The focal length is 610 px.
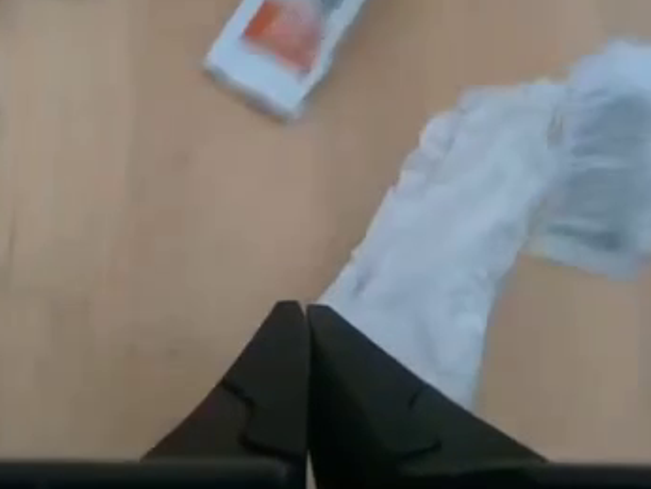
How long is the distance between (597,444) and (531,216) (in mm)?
63

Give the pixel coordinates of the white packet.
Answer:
(382,318)

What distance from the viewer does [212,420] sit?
0.216 feet

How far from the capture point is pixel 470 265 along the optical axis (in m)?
0.152

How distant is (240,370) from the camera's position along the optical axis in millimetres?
79

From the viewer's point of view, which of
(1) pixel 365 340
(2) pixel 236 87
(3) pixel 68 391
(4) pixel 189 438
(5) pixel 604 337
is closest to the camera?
(4) pixel 189 438

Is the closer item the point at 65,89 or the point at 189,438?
the point at 189,438

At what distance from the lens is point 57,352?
0.132 meters

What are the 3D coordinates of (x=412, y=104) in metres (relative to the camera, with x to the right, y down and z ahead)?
(0.023, -0.038, 0.172)

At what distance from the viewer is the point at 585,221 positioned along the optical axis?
18.3cm

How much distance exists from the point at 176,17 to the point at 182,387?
0.094 metres

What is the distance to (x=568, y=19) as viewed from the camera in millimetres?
196

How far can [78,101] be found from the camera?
0.142 m

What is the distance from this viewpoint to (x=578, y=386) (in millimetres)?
174

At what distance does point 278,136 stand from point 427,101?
0.045m

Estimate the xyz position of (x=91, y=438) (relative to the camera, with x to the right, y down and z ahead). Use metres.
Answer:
(-0.052, 0.043, 0.131)

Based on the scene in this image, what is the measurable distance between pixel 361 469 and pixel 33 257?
9.6cm

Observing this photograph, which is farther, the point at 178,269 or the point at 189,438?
the point at 178,269
